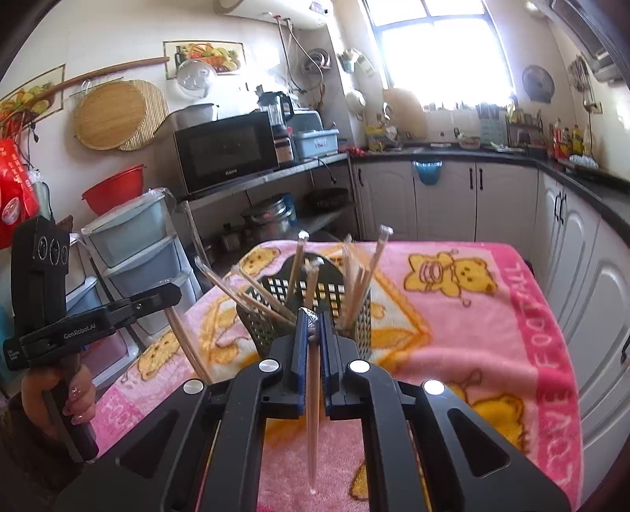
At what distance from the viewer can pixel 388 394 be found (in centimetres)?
6.4

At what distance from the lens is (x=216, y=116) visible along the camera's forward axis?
0.832m

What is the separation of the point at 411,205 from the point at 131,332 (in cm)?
169.0

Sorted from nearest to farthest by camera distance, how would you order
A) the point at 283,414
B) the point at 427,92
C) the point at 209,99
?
the point at 283,414
the point at 209,99
the point at 427,92

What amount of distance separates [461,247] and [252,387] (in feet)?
2.114

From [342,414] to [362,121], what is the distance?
86.22 inches

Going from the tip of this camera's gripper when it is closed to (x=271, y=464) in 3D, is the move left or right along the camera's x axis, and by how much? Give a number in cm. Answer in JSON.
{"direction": "left", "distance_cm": 4.9}

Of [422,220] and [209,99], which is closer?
[209,99]

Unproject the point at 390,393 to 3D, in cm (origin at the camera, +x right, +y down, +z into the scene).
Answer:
(2.4, 4.2, 6.4)

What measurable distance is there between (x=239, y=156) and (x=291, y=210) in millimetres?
403

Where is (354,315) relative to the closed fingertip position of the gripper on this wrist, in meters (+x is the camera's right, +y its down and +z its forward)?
(0.042, 0.022, 0.116)

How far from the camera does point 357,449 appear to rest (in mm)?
210

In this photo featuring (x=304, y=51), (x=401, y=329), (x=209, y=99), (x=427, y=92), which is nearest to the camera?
(x=401, y=329)

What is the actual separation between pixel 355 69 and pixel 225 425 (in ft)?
7.729

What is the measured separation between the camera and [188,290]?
88.6 cm

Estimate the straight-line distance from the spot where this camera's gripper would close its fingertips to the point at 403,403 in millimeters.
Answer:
72

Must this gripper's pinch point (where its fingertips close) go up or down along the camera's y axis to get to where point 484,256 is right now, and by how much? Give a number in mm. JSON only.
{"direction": "up", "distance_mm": 44}

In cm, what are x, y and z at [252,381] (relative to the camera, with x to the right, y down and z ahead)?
(-2.0, 4.0, 7.0)

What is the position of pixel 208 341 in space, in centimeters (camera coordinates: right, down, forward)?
(-21.1, 16.6, 43.4)

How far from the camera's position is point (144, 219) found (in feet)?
2.220

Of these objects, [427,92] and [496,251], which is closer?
[496,251]

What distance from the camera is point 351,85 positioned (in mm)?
1629

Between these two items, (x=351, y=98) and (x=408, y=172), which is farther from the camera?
(x=351, y=98)

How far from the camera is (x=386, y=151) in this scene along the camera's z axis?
1.509 metres

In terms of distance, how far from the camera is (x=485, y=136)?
4.209 ft

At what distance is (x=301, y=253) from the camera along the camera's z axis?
311 millimetres

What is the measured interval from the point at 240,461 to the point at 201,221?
1331 mm
